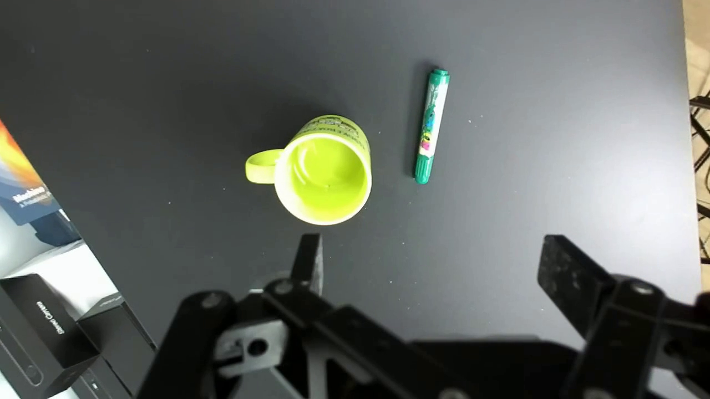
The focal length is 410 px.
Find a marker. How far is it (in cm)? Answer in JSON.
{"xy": [432, 126], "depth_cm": 41.5}
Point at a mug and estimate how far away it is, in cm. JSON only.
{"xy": [327, 179], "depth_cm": 45.3}
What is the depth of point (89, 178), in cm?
47.0
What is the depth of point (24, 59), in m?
0.423
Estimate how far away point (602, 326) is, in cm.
9.2
